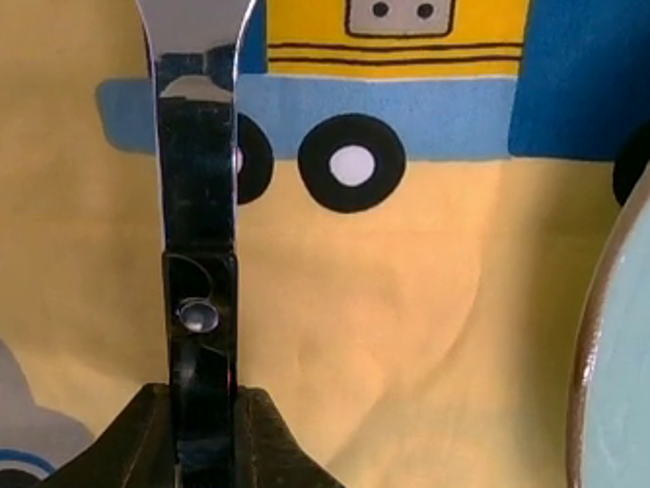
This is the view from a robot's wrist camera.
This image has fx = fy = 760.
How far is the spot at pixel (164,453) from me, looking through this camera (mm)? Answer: Around 115 mm.
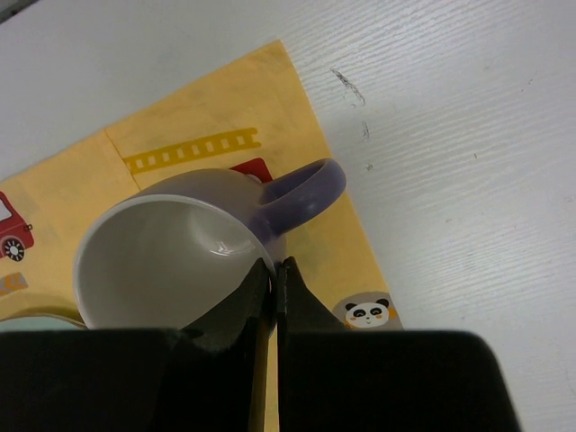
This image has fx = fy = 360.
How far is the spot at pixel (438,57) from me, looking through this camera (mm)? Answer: Around 202 mm.
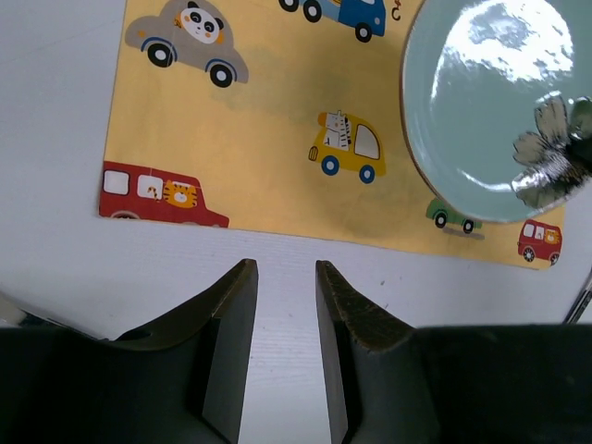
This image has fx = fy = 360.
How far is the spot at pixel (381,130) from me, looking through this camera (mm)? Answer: Around 355 mm.
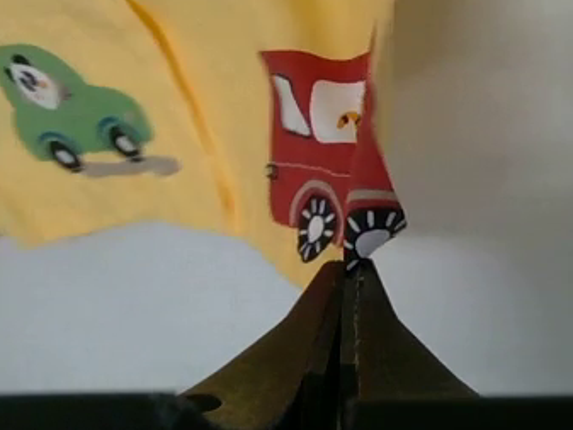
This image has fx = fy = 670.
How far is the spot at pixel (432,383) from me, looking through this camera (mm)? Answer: Around 81 mm.
